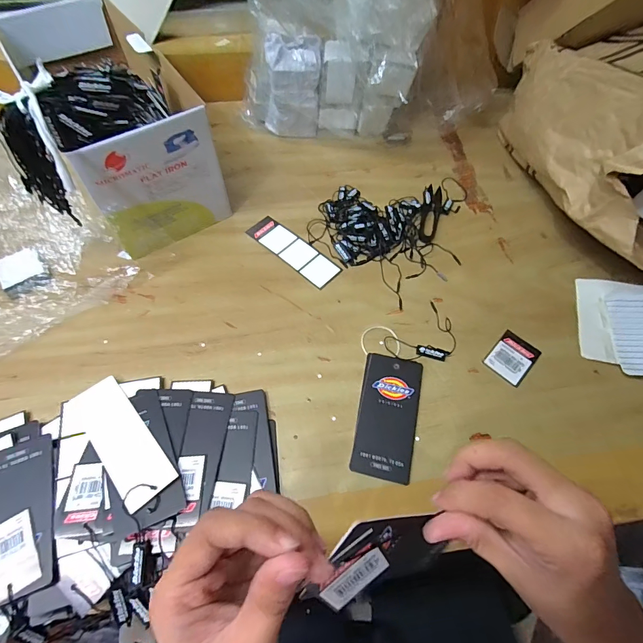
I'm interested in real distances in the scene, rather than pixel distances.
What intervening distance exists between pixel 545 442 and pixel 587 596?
6.98 inches

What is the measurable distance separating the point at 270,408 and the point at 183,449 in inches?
3.08

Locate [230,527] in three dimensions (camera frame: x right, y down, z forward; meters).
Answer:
(-0.037, 0.083, 0.149)

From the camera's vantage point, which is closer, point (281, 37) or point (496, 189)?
point (281, 37)

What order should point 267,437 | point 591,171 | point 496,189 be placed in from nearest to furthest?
point 267,437
point 591,171
point 496,189

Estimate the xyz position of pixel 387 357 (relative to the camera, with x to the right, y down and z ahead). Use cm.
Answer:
(6.3, 3.5, 35.7)

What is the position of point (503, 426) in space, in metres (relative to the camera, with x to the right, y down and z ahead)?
(0.161, 0.093, 0.329)

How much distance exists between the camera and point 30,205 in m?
0.372

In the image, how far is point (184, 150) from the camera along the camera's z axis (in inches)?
13.89

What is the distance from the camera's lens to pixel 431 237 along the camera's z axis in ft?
1.425

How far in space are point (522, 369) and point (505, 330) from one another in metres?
0.042

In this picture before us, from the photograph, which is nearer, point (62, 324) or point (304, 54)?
point (62, 324)

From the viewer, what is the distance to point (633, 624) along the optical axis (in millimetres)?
180

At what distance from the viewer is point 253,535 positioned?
148mm

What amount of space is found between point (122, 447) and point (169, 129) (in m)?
0.275

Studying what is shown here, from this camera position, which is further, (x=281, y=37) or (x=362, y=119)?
(x=362, y=119)

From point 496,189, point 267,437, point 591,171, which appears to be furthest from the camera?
point 496,189

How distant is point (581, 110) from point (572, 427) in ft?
0.997

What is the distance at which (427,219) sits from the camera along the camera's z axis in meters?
0.450

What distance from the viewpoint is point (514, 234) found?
44.4cm

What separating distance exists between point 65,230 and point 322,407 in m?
0.321

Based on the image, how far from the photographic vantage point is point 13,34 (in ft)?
1.389

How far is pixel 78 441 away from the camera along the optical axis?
0.985ft
